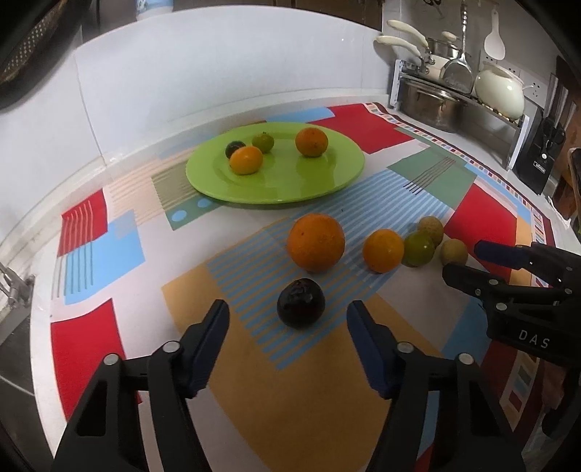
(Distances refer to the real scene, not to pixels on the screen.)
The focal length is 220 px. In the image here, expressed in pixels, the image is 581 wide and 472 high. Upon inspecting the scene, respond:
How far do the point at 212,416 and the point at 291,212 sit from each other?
17.7 centimetres

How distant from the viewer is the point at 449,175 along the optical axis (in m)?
0.27

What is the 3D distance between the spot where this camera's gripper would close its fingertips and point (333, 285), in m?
0.04

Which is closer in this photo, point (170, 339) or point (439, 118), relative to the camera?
point (170, 339)

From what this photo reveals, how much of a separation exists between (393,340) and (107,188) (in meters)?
0.37

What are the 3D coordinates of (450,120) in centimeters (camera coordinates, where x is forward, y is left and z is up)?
(41.4, -44.2, 34.3)

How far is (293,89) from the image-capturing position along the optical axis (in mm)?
358

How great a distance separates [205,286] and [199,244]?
0.143ft

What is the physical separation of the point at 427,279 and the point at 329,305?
0.282ft

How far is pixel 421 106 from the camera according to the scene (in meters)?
0.43

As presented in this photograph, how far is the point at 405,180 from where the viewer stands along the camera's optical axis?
0.25 metres

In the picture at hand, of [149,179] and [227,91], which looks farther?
[227,91]

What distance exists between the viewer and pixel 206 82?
0.848 ft

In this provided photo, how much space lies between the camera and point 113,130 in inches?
8.42

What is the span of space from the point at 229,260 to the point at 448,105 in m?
0.64

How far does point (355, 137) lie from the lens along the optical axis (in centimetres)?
33.4

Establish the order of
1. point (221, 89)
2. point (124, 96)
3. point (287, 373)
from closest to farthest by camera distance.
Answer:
1. point (287, 373)
2. point (124, 96)
3. point (221, 89)

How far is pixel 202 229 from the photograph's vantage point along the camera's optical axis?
19.5 cm

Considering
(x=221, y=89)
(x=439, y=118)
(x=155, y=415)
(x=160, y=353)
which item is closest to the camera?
(x=155, y=415)

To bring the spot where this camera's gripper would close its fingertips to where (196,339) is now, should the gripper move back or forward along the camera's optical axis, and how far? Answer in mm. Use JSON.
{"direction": "back", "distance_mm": 53}

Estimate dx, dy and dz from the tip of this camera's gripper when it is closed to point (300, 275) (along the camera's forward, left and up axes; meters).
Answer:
(0.030, -0.010, 0.014)

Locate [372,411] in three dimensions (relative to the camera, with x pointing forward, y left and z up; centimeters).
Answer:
(9.5, -4.9, -9.5)

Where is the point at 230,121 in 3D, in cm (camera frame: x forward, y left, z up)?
(31.7, 9.5, 20.6)

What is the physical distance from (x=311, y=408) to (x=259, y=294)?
8.3 centimetres

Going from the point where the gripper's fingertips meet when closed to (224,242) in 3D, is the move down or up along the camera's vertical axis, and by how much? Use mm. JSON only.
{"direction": "up", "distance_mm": 38}

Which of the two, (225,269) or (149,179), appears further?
(149,179)

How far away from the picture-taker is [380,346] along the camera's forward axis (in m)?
0.07
